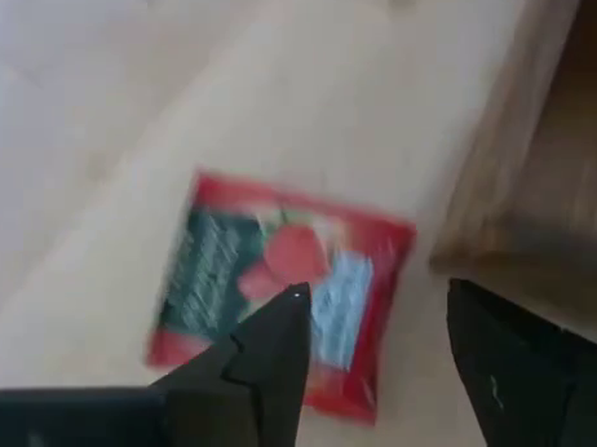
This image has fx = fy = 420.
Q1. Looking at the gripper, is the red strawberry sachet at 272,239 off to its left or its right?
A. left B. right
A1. A. left

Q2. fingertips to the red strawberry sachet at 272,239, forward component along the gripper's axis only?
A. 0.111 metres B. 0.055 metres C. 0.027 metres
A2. C. 0.027 metres

